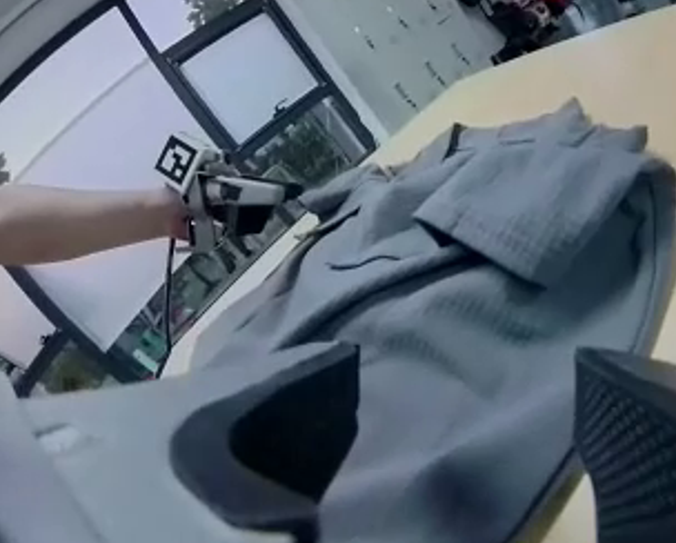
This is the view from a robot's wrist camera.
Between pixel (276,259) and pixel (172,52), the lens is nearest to pixel (276,259).
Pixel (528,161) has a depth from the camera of 0.15 meters.
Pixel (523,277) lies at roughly 0.14 meters from the camera.
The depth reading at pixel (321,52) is 2.22 meters.
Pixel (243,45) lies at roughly 2.23 meters from the camera.
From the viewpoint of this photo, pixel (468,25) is 1.88 meters away.
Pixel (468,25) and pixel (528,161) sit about 2.54 meters from each other.
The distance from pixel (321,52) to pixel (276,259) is 2.21 meters.
